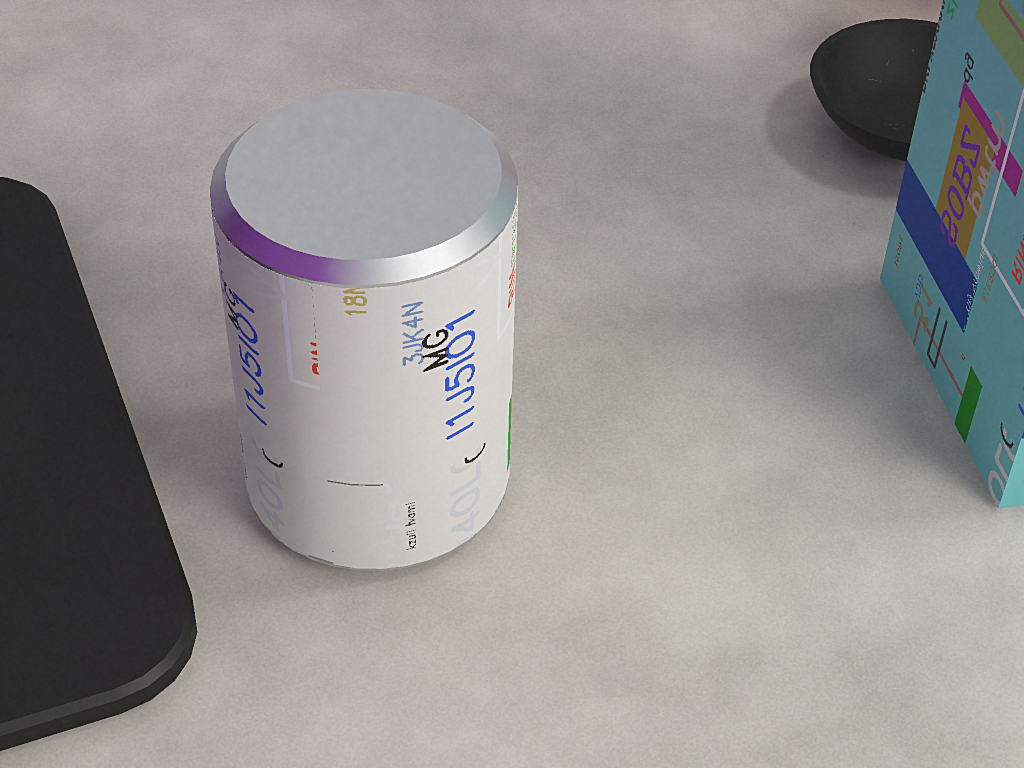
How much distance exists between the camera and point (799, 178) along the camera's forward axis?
0.599 m

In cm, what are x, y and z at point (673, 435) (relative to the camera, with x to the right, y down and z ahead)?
(4.7, 1.5, 51.1)

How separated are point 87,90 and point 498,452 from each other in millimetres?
250

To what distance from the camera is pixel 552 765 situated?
431mm

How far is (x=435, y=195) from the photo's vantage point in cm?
41.3

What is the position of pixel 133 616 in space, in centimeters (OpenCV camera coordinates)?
(-9.7, 5.9, 44.8)

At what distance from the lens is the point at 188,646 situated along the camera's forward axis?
1.462 feet

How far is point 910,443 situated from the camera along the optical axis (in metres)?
0.511

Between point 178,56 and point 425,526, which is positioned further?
point 178,56

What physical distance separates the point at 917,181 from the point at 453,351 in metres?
0.176

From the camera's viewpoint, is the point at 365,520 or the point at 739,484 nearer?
the point at 365,520

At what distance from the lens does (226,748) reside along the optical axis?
432 millimetres

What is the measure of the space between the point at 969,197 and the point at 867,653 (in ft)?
0.427

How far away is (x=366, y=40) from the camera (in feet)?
2.138

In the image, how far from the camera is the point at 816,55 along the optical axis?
61.4 cm

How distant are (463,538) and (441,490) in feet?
0.082

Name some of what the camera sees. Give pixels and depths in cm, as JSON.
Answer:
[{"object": "can", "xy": [370, 323], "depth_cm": 40.4}]

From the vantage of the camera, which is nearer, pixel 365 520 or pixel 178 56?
pixel 365 520
